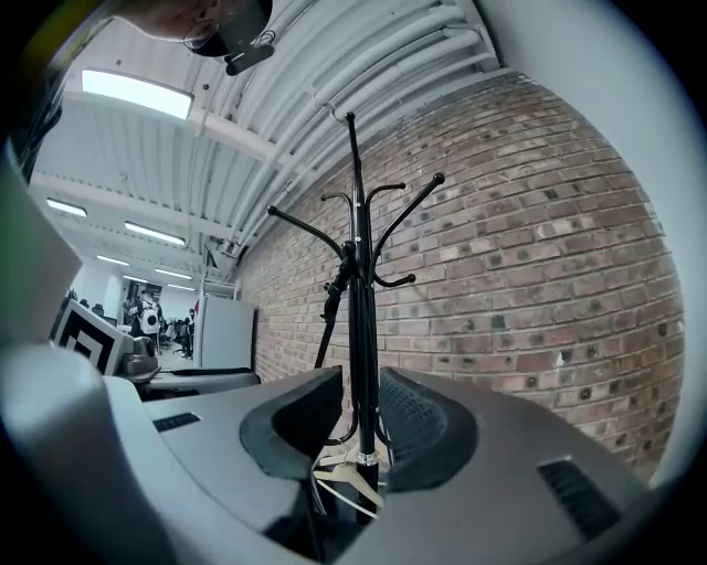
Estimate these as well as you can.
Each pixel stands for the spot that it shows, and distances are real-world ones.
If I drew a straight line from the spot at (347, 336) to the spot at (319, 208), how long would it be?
about 95.5 cm
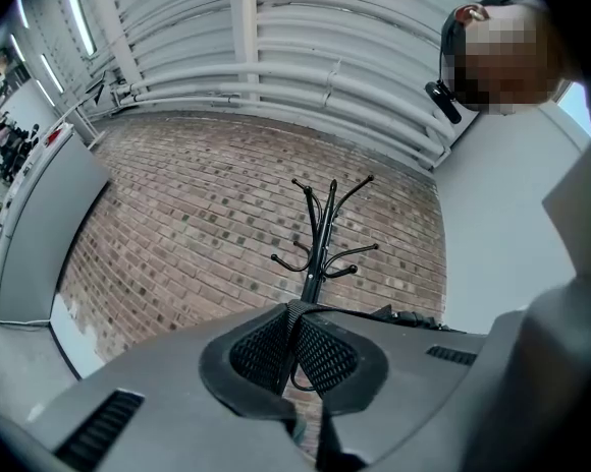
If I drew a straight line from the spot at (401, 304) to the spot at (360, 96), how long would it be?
about 134.5 cm
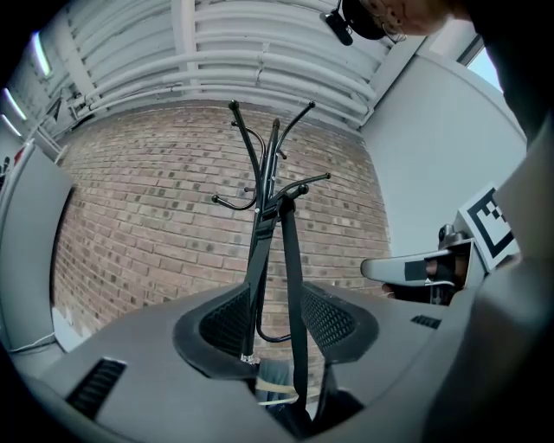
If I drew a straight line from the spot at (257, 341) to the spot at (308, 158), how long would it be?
about 108.2 cm
